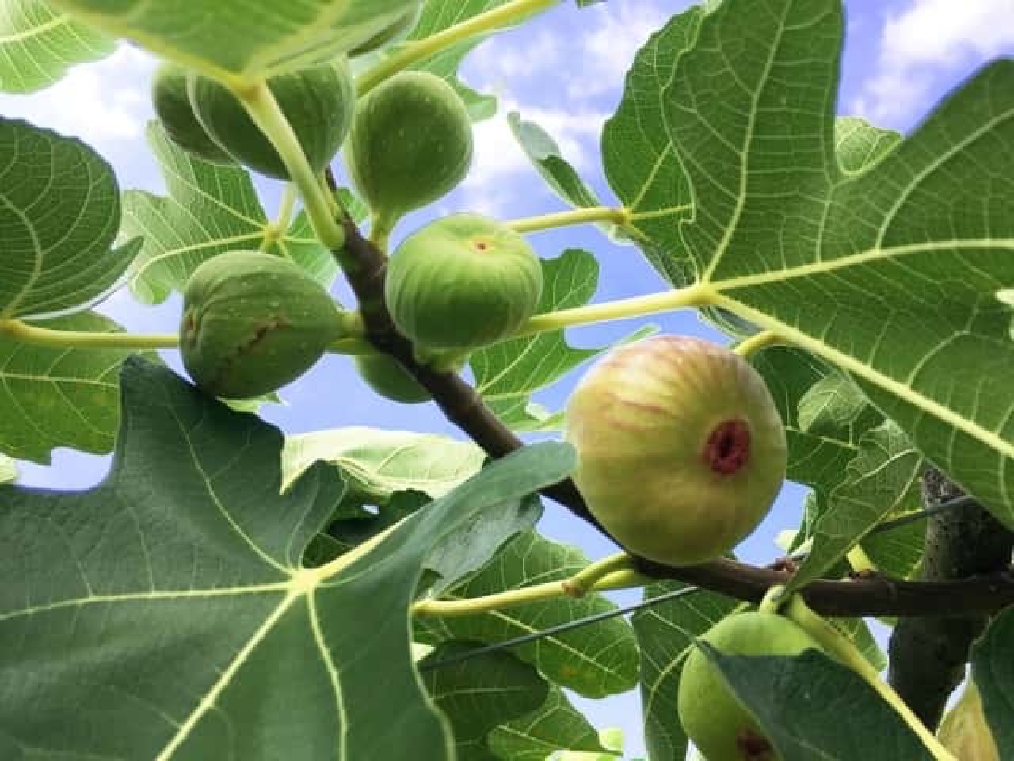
Estimate how far the green leaf @ (552,653) lies from the fig stem @ (522,596) in the physical scene. In cm, please. Round it.
9 centimeters
how far is the small green fig @ (677,447) from the spot at pixel (200,374) in real life
In cm, please. Round it.
12 centimeters
Between the green leaf @ (552,653) and the small green fig @ (677,447), what's closest to the camera?
the small green fig
